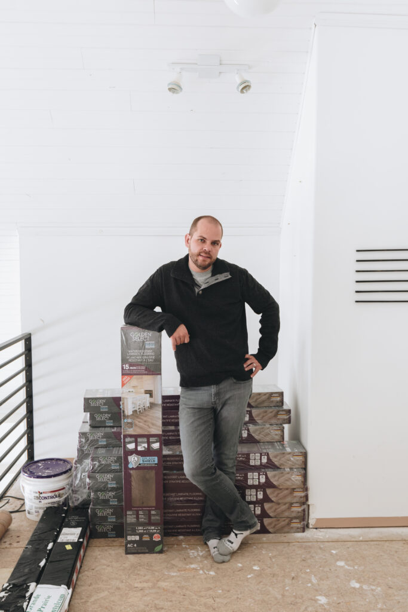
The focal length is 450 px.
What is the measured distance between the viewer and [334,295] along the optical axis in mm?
2186

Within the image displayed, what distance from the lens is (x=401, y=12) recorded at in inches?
80.4

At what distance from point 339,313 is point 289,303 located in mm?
512

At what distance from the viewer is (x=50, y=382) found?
3.05m

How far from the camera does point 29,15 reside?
2.00 meters

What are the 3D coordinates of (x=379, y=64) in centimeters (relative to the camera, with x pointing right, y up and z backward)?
(82, 113, -210)

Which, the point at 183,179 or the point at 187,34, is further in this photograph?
the point at 183,179

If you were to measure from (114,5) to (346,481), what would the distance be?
97.7 inches

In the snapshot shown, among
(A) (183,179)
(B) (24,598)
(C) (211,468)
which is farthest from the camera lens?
(A) (183,179)

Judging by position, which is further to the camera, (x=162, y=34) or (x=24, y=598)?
(x=162, y=34)

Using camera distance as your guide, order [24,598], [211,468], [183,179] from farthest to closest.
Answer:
1. [183,179]
2. [211,468]
3. [24,598]

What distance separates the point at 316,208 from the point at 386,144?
448 mm

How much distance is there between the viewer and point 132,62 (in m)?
2.15

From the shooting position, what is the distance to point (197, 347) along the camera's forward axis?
2006 millimetres

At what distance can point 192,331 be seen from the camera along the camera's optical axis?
2020 mm

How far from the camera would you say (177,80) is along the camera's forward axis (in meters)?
2.13

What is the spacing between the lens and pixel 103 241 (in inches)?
117

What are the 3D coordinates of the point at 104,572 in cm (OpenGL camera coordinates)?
(-42, -113, -189)

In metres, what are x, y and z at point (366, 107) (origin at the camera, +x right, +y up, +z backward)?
(0.77, 0.94, -2.12)

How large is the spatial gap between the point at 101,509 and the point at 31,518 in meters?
0.43

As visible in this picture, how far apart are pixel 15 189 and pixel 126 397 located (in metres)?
1.53

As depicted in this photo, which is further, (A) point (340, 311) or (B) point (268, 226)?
(B) point (268, 226)

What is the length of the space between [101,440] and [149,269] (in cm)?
120
